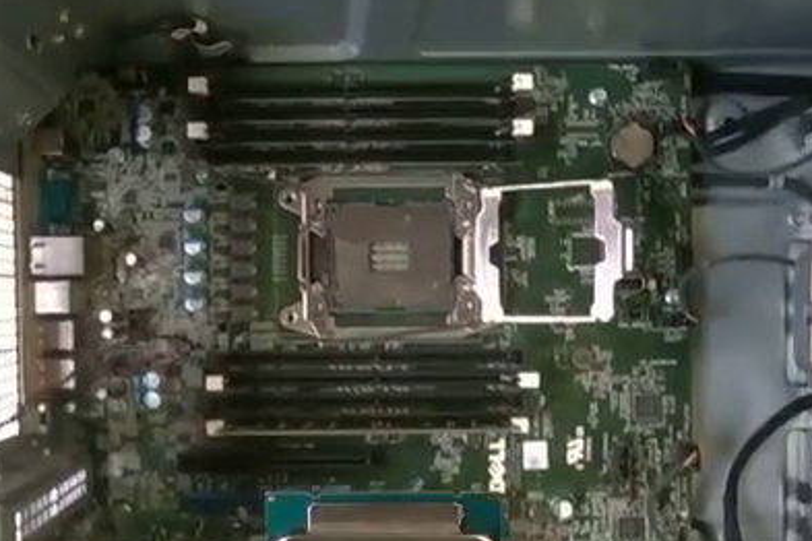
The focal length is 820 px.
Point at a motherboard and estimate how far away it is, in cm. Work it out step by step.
Position in the image: (364, 277)
Opposite edges: (69, 357), (687, 350)
Size in the image = √((687 - 69)² + (357 - 350)²) = 618 px
True size ≈ 29.1 cm
Depth = focal length × true size / size in the image = 820 × 29.1 / 618 = 38.6 cm
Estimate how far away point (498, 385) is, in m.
0.382
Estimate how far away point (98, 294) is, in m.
0.386
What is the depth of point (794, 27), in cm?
33.8
